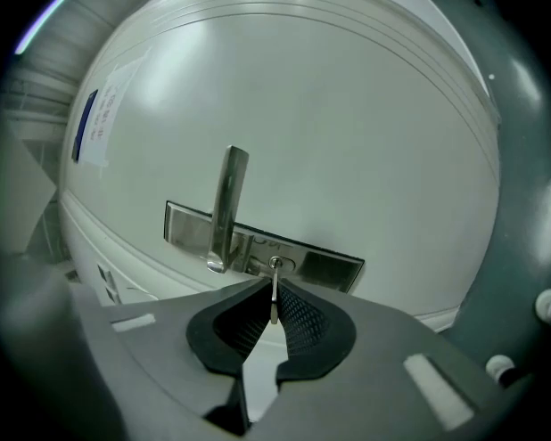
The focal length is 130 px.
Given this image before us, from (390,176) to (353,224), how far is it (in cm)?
9.9

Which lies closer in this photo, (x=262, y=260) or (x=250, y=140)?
(x=250, y=140)

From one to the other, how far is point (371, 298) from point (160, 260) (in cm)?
42.5

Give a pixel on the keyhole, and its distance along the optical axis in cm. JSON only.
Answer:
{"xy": [275, 263], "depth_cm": 19.1}

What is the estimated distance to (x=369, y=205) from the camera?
176 mm

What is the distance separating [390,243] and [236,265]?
25.8 cm

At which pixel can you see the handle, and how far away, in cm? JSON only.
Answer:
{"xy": [226, 208], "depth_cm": 12.6}

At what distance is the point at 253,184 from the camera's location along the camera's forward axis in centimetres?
17.7

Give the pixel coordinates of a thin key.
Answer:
(274, 296)

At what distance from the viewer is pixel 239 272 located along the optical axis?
0.202m

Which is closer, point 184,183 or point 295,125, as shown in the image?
point 295,125

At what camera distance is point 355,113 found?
148 millimetres

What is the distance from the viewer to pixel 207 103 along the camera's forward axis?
0.500 ft

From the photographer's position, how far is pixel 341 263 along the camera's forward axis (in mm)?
189

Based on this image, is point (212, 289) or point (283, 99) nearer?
point (283, 99)

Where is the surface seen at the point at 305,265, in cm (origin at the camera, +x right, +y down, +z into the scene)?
(4.4, 6.7, 19.0)

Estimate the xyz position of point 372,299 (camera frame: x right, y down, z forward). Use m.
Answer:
(0.194, 0.161, 0.213)

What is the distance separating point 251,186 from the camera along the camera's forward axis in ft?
0.584

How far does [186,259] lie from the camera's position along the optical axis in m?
0.208

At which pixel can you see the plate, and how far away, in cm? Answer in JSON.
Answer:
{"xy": [332, 265], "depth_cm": 18.9}

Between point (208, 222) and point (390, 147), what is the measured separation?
30.0 cm
